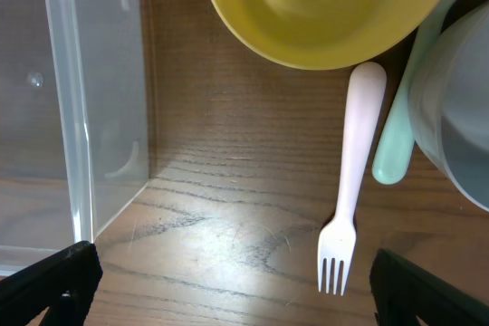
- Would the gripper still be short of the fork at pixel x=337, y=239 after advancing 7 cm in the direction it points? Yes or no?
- yes
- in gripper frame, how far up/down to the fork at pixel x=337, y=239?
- 6.6 cm down
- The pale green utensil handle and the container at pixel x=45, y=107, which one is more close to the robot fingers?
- the pale green utensil handle
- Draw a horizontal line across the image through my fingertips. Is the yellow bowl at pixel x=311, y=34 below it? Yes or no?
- no
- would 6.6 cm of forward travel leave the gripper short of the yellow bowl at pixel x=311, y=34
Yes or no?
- yes
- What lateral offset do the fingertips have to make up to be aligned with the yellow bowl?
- 4.9 cm right
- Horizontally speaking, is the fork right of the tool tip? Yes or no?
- yes
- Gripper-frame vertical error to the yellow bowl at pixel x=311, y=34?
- 6.7 cm up
